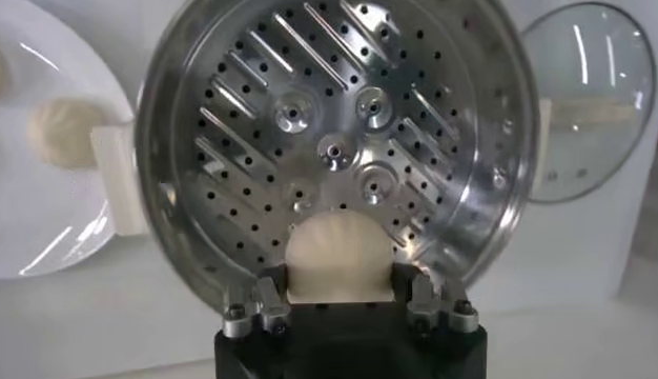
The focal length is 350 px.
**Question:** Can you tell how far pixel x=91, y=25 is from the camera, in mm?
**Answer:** 383 millimeters

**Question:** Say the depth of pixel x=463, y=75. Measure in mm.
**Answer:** 313 millimeters

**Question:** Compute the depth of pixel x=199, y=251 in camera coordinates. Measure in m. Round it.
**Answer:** 0.29 meters

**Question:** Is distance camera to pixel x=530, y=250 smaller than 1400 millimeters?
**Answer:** Yes

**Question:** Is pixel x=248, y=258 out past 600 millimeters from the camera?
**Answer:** No

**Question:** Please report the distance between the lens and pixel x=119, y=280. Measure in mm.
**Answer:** 466 millimeters

